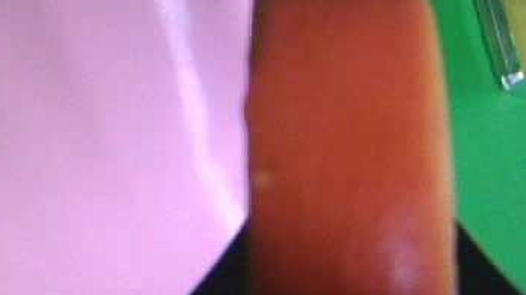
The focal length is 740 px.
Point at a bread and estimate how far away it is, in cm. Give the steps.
Location: (351, 170)
Edge pixels: (250, 147), (450, 143)
Size in pixels = sqrt((450 - 250)^2 + (147 - 143)^2) = 200 px
Real size ≈ 1.8 cm
Depth = focal length * real size / size in pixels = 740 * 1.8 / 200 = 6.7 cm
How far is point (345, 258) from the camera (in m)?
0.06
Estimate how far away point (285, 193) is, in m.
0.06
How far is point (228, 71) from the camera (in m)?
0.28
